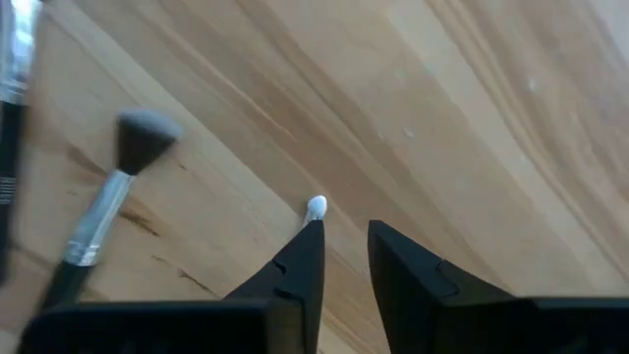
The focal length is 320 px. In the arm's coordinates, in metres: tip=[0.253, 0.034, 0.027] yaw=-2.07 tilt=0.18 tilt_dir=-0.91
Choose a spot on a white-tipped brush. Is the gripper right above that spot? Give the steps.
White-tipped brush: at (317, 205)
Where the gripper would land: (335, 199)
Error right in the picture ≈ -0.008 m
Error up in the picture ≈ -0.001 m
Picture right, in the arm's axes = (cos(yaw), sin(yaw)) = (cos(-2.07), sin(-2.07)) = (-0.479, -0.878)
Picture up, in the arm's axes = (-sin(yaw), cos(yaw)) = (0.878, -0.479)
Move = error right × picture right + error up × picture up = -0.008 × (-0.479, -0.878) + (-0.001) × (0.878, -0.479) = (0.003, 0.008) m
New position = tip + move = (0.253, 0.034) + (0.003, 0.008) = (0.256, 0.042) m
Length of the move = √(0.003² + 0.008²) = 0.009 m
Lined up (within 0.02 m)? 0.009 < 0.02, so yes
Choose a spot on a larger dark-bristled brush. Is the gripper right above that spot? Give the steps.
Larger dark-bristled brush: at (149, 132)
Where the gripper would land: (335, 199)
Error right in the picture ≈ -0.077 m
Error up in the picture ≈ 0.033 m
Picture right, in the arm's axes = (cos(yaw), sin(yaw)) = (cos(-2.07), sin(-2.07)) = (-0.479, -0.878)
Picture up, in the arm's axes = (-sin(yaw), cos(yaw)) = (0.878, -0.479)
Move = error right × picture right + error up × picture up = -0.077 × (-0.479, -0.878) + 0.033 × (0.878, -0.479) = (0.066, 0.052) m
New position = tip + move = (0.253, 0.034) + (0.066, 0.052) = (0.319, 0.086) m
Length of the move = √(0.066² + 0.052²) = 0.084 m
Lined up (within 0.02 m)? 0.084 ≥ 0.02, so no
